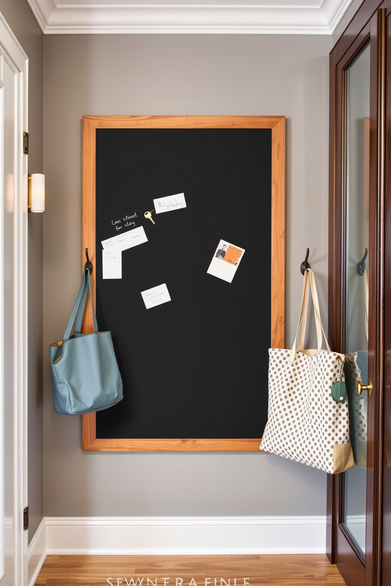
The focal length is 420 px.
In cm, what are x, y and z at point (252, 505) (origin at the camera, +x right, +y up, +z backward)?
(28, -105, -206)

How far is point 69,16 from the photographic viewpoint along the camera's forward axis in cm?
196

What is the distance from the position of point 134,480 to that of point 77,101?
1.87 metres

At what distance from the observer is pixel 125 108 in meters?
2.01

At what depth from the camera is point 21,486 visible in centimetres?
171

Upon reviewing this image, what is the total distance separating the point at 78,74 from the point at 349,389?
193cm

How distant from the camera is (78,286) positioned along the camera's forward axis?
6.70ft

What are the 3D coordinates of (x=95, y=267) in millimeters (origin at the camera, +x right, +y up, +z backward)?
(-484, 124, -2023)

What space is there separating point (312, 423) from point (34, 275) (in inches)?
55.3

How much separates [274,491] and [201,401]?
1.90 feet

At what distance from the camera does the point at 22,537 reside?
5.57 feet

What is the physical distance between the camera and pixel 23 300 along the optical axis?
172 cm

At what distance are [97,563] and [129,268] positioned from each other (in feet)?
4.62

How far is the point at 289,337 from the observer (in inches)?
81.0

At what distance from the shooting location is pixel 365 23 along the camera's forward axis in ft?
5.18

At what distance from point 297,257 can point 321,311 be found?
0.96 ft

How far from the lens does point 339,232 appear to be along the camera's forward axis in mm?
1930

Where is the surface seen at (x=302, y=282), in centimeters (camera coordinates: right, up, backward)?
(53, 5, -205)
